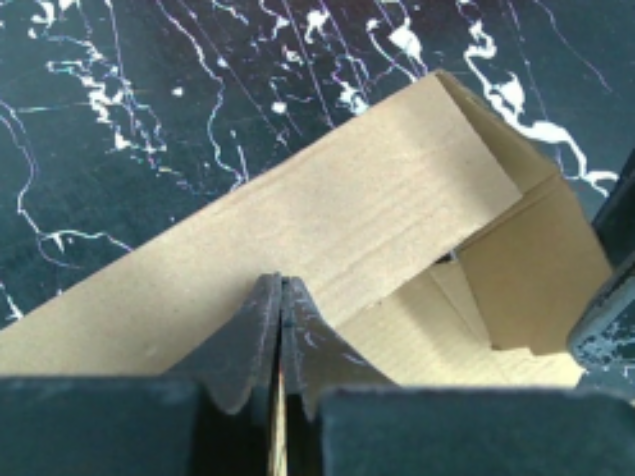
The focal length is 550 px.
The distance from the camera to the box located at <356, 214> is 162mm.
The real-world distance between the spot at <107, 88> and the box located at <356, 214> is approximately 155mm.
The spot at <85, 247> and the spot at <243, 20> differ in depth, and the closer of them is the spot at <85, 247>.
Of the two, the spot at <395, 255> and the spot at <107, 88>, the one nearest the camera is the spot at <395, 255>.
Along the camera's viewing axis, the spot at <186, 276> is 147mm out.
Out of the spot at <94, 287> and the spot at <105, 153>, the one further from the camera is the spot at <105, 153>.
